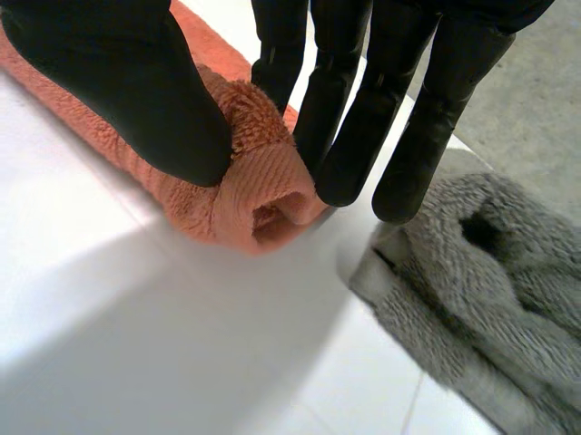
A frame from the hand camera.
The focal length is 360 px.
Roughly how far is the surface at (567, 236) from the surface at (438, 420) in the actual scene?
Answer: 0.098 m
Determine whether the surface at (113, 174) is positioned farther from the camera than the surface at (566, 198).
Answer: no
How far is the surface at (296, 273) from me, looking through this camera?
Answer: 0.175 m
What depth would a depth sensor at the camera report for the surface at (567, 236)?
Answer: 0.146 m
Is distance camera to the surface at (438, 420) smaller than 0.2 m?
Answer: yes
